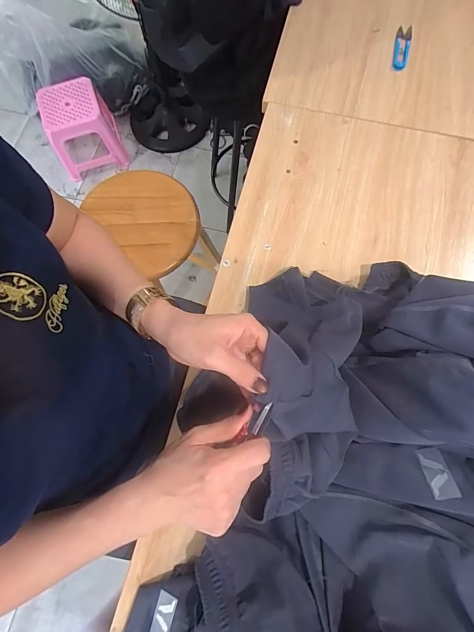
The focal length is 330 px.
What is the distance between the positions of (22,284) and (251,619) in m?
0.401

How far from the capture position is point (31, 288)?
23.8cm

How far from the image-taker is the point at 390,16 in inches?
26.52

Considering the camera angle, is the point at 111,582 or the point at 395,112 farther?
the point at 111,582

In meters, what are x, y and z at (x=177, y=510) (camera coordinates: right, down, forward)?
(-0.051, 0.167, 0.282)

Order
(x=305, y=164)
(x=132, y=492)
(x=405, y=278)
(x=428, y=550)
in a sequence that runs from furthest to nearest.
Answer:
(x=305, y=164) > (x=405, y=278) > (x=428, y=550) > (x=132, y=492)

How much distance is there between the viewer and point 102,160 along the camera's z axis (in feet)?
4.595

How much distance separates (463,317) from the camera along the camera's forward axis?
389 mm

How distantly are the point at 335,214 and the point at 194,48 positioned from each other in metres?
0.429

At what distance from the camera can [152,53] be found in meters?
1.414

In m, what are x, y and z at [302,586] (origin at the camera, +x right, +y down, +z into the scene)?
(0.075, 0.307, 0.374)

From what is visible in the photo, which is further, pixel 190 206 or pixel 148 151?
pixel 148 151

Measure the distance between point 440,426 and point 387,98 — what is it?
23.29 inches

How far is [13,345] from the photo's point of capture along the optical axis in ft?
0.728

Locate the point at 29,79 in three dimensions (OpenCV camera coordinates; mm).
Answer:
(-832, -946, 1315)

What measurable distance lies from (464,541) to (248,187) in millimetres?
561

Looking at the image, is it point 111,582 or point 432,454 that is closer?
point 432,454

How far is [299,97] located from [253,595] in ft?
2.574

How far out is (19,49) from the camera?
4.061 ft

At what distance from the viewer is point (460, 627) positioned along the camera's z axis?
300 mm

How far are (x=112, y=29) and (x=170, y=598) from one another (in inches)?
71.32

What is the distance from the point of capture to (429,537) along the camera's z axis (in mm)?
345

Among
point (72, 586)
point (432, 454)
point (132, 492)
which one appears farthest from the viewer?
point (72, 586)
